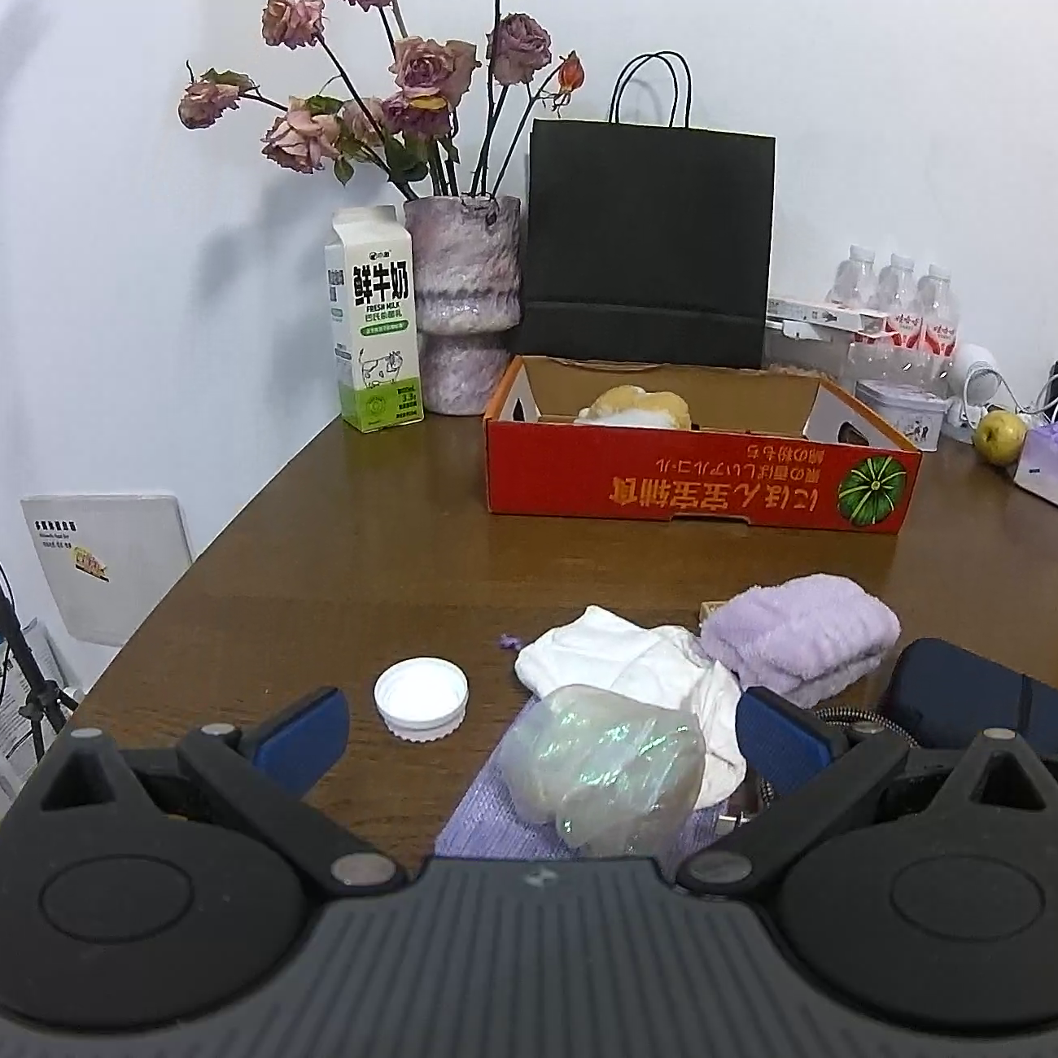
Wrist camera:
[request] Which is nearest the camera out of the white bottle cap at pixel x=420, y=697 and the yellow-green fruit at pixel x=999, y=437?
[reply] white bottle cap
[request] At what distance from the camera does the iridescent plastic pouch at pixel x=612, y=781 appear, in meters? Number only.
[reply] 0.17
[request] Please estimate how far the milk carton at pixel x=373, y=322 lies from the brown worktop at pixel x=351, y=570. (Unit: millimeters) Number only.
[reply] 303
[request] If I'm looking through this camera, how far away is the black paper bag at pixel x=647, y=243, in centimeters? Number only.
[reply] 56
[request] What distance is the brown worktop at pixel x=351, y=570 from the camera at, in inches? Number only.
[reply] 15
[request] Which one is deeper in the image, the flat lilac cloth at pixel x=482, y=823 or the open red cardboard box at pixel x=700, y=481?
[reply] open red cardboard box
